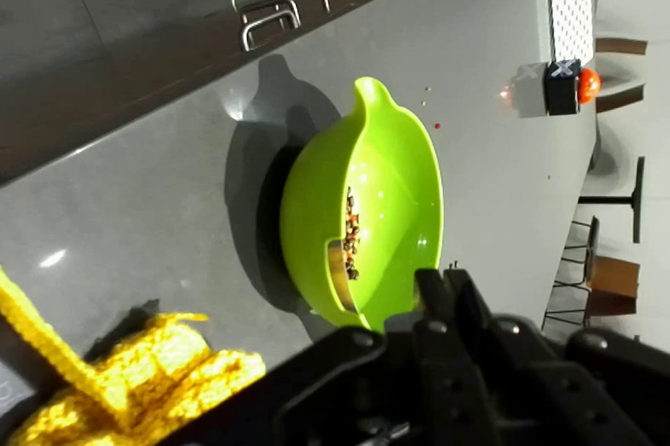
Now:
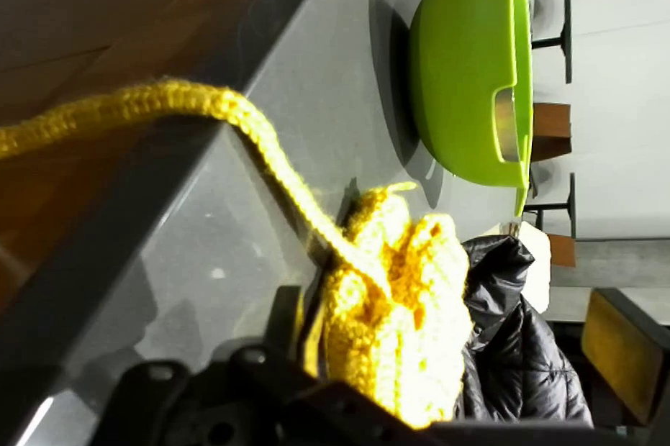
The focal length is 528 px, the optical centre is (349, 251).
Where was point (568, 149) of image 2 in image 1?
[632, 309]
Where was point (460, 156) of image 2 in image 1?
[311, 297]
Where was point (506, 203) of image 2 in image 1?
hidden
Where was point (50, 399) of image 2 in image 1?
out of view
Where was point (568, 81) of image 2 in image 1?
[635, 241]
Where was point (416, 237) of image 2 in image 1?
[198, 370]
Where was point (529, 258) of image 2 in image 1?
hidden
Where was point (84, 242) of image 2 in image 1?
out of view
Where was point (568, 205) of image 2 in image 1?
hidden
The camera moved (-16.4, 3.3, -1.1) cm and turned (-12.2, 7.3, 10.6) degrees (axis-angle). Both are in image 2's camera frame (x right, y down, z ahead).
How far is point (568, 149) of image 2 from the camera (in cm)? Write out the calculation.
In image 1: (632, 309)
Lens distortion: small
Corrected for the turn = (632, 309) rotated by (12.2, -7.3, -10.6) degrees = (548, 152)
Parallax in x = 548 - 568 = -20 px
Pixels from centre = 548 - 349 = 199 px
Depth = (focal length * move right - pixels from centre * move ahead) / parallax = (528 * (-16.4) - 199 * (-1.1)) / (-20) = (-8659.2 - (-218.9)) / (-20) = -8440.3 / (-20) = 422.0 cm
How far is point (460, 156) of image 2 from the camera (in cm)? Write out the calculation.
In image 1: (311, 297)
Lens distortion: small
Corrected for the turn = (311, 297) rotated by (12.2, -7.3, -10.6) degrees = (241, 197)
Parallax in x = 241 - 460 = -219 px
Pixels from centre = 241 - 349 = -108 px
Depth = (focal length * move right - pixels from centre * move ahead) / parallax = (528 * (-16.4) - (-108) * (-1.1)) / (-219) = (-8659.2 - 118.8) / (-219) = -8778 / (-219) = 40.1 cm
